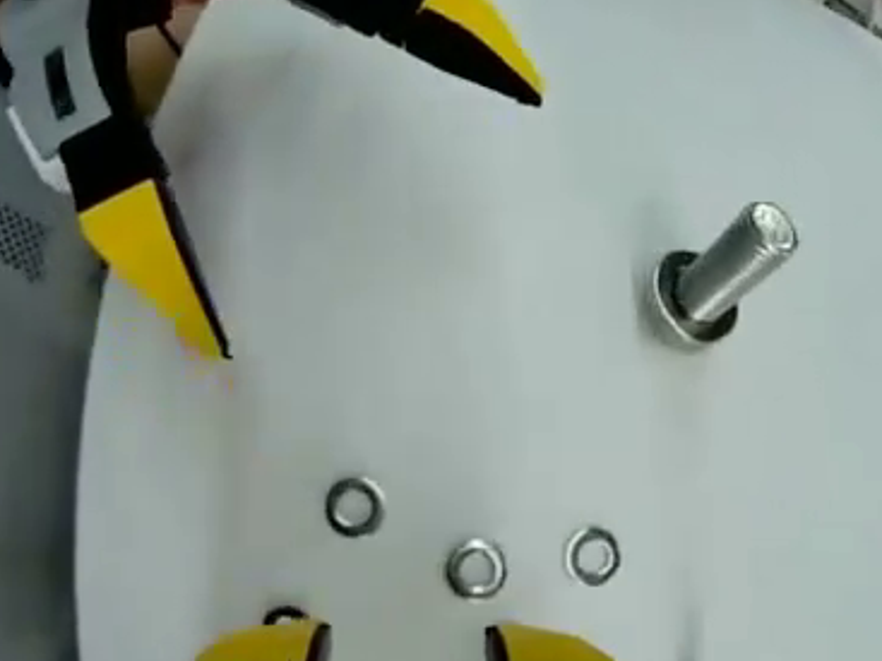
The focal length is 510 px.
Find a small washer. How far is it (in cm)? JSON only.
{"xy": [354, 525], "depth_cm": 15.6}
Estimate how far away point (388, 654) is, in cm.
14.6
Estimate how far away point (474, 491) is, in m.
0.156
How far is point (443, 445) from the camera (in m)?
0.160
